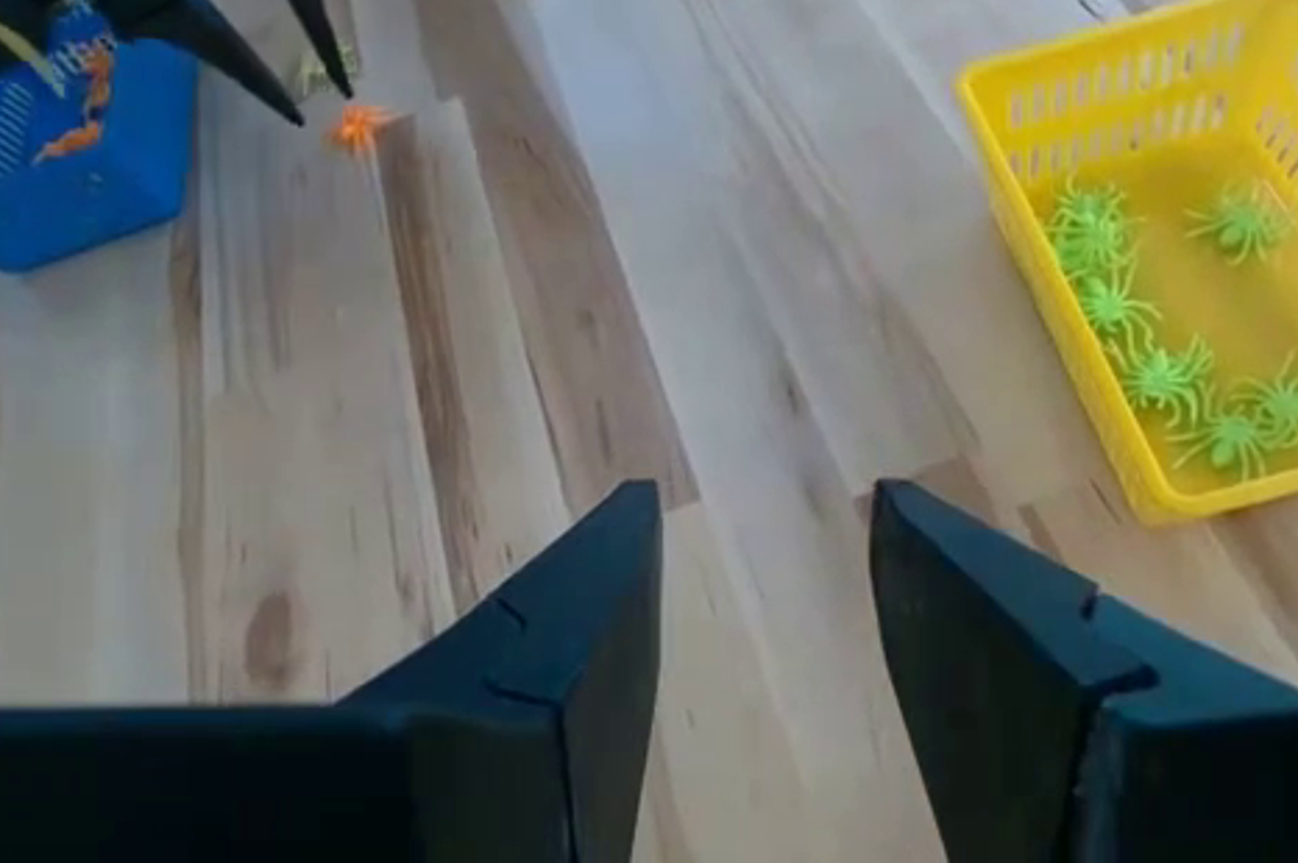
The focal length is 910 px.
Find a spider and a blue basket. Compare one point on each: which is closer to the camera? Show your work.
Spider: pixel (1249, 226), depth ≈ 29.2 cm
Blue basket: pixel (4, 210), depth ≈ 37.6 cm
Compare the depths: 29.2 < 37.6
Closer to the camera: spider
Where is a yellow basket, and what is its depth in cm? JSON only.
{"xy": [1238, 87], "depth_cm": 29.7}
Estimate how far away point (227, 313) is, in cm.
37.9
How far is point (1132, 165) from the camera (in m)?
0.312
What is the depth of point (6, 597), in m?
0.333
